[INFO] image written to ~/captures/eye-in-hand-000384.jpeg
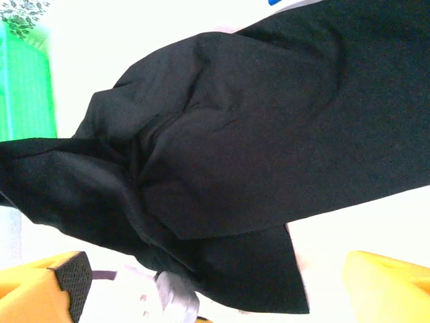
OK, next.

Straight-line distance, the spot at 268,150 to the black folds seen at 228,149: 5.1 cm.
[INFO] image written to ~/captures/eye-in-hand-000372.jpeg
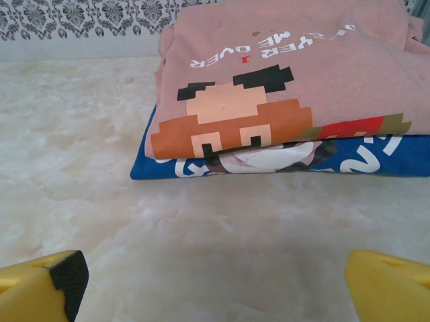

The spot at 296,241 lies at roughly 19.4 cm from the camera.
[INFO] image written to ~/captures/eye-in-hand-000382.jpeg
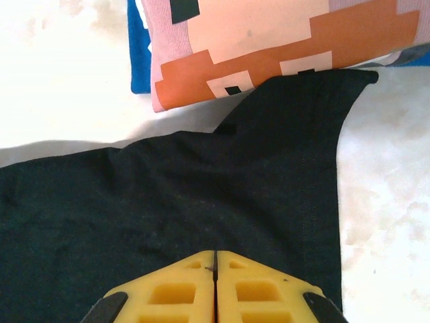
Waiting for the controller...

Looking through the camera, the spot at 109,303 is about 5.9 cm away.
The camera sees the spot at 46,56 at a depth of 20.2 cm.
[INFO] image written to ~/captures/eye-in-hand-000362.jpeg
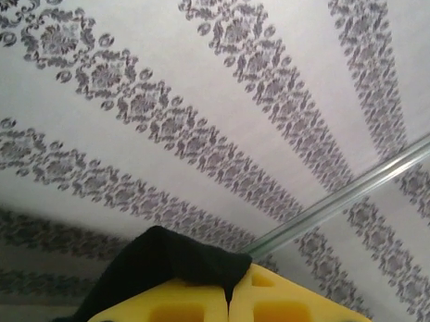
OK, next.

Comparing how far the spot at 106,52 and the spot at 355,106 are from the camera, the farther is the spot at 355,106.
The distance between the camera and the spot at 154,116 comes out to 44.5 cm.
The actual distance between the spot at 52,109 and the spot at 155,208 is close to 27.8 cm.
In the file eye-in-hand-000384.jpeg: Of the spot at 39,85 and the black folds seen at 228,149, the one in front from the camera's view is the black folds seen at 228,149.
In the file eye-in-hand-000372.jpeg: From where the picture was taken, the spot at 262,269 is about 18.1 cm away.
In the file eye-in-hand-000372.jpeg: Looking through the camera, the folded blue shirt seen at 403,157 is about 19.9 cm away.
